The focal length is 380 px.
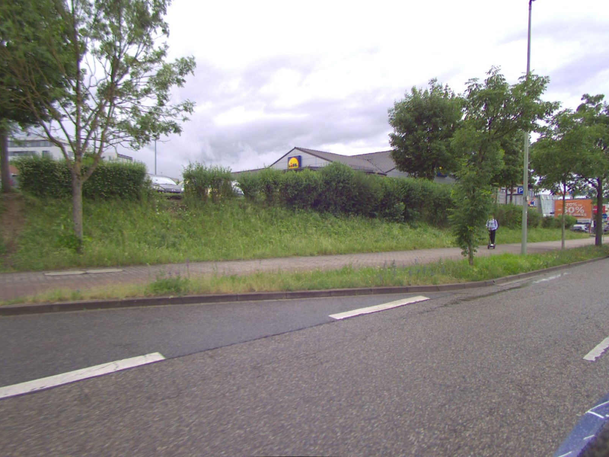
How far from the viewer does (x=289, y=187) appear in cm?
1912

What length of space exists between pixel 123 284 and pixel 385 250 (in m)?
12.8

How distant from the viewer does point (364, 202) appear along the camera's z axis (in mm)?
22693

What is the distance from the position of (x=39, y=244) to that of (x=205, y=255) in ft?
15.6

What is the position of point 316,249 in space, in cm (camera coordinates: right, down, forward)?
(48, 83, 1539)

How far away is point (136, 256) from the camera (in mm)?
10849

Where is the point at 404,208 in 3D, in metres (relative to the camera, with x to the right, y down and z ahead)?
(6.86, -1.36, 26.02)

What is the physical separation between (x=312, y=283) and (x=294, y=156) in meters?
34.9

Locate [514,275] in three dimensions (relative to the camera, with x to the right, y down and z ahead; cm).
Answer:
(630, 137, 1153)

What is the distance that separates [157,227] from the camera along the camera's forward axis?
13850mm

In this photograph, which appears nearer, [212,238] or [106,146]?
[106,146]

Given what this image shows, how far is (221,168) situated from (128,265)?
7.87m

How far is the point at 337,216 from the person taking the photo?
21650 mm

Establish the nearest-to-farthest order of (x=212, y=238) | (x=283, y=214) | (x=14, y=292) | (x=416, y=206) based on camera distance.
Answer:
(x=14, y=292) → (x=212, y=238) → (x=283, y=214) → (x=416, y=206)

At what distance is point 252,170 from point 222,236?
4581 millimetres

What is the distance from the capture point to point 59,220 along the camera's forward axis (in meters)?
10.2

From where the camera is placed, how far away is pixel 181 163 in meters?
16.0

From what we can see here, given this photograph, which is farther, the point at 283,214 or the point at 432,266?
the point at 283,214

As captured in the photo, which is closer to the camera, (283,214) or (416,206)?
(283,214)

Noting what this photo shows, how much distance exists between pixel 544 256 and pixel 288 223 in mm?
10729

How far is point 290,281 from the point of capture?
8.14 metres

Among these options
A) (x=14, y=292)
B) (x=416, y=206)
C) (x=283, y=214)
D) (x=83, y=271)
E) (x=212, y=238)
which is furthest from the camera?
(x=416, y=206)

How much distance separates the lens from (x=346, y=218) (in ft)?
71.5
